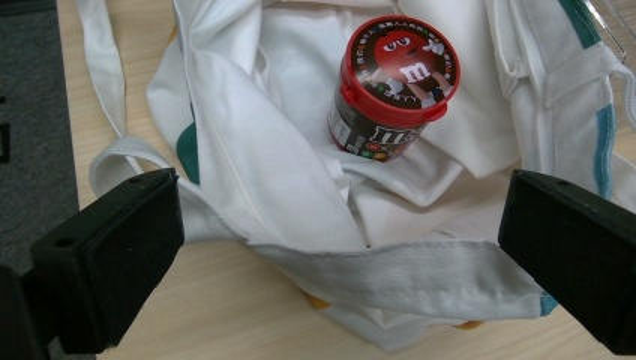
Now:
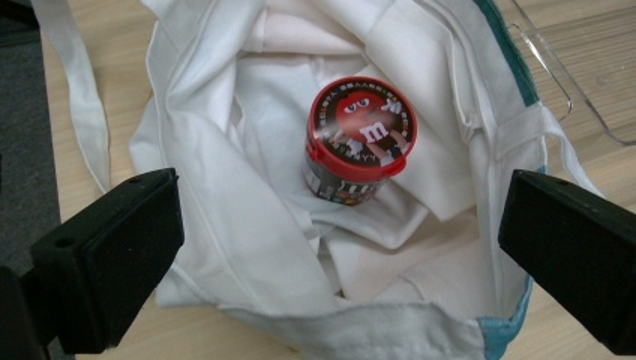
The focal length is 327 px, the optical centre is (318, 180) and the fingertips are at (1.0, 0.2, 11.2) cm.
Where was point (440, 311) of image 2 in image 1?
[495, 250]
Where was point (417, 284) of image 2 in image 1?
[456, 235]
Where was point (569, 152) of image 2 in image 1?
[634, 93]
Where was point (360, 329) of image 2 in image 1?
[404, 270]
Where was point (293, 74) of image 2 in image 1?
[319, 26]
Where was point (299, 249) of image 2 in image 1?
[329, 197]
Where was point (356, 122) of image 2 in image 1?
[396, 61]
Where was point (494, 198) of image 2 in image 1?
[545, 145]
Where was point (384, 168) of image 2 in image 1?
[426, 110]
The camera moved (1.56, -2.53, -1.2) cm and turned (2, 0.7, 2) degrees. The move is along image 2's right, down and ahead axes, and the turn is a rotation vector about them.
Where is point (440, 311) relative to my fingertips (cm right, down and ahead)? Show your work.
Same point in image 1: (495, 250)
Lens distortion: small
With the camera's turn undone = (495, 250) rotated by (-2, -0.7, -2) degrees = (494, 255)
Parallax in y = 255 - 311 = -56 px
Pixels from centre = 255 - 180 = 75 px
Depth = (focal length · move down - pixels from centre · move ahead) / parallax = (327 · (-2.53) - 75 · (-1.2)) / (-56) = (-827.31 - (-90)) / (-56) = -737.31 / (-56) = 13.2 cm
Right of the camera = (x - centre x) · depth / focal length = (440 - 318) · 13.2 / 327 = 4.9 cm
Down from the camera = (y - centre y) · depth / focal length = (311 - 180) · 13.2 / 327 = 5.3 cm
From the fingertips = (right, down, depth) - fingertips = (4.9, 5.3, 13.2) - (1.0, 0.2, 11.2) = (3.9, 5.1, 2.0) cm
Between the fingers? no
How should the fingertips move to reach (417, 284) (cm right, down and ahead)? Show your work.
Same point in image 1: (456, 235)
Lens distortion: small
With the camera's turn undone = (456, 235) rotated by (-2, -0.7, -2) degrees = (454, 242)
Parallax in y = 242 - 284 = -42 px
Pixels from centre = 242 - 180 = 62 px
Depth = (focal length · move down - pixels from centre · move ahead) / parallax = (327 · (-2.53) - 62 · (-1.2)) / (-42) = (-827.31 - (-74.4)) / (-42) = -752.91 / (-42) = 17.9 cm
Right of the camera = (x - centre x) · depth / focal length = (417 - 318) · 17.9 / 327 = 5.4 cm
Down from the camera = (y - centre y) · depth / focal length = (284 - 180) · 17.9 / 327 = 5.7 cm
From the fingertips = (right, down, depth) - fingertips = (5.4, 5.7, 17.9) - (1.0, 0.2, 11.2) = (4.4, 5.5, 6.7) cm
Between the fingers? no
